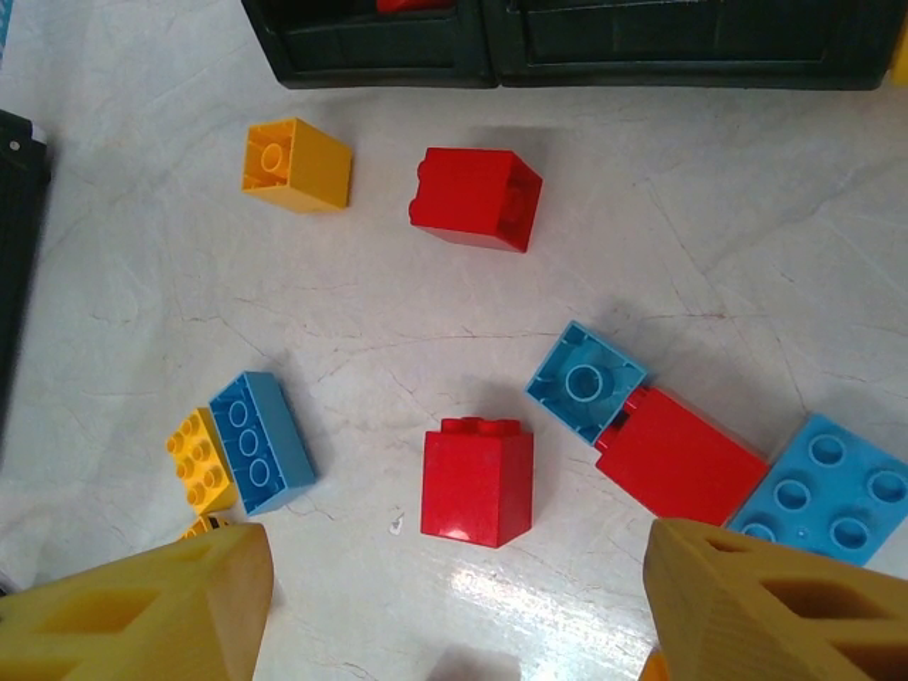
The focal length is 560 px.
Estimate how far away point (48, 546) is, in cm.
39.7
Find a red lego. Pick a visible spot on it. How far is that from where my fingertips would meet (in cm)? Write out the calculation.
Where the fingertips would meet: pixel (456, 552), depth ~ 9.3 cm
Red lego: pixel (477, 481), depth ~ 19.8 cm
Forward = object depth - fingertip depth = 19.8 - 9.3 = 10.5 cm
Right of the fingertips ~ 0.9 cm
Down from the fingertips ~ 1.4 cm
Total distance = sqrt(forward**2 + right**2 + down**2) = sqrt(10.5**2 + 0.9**2 + 1.4**2) = 10.6 cm
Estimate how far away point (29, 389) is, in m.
0.430
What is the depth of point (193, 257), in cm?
34.0
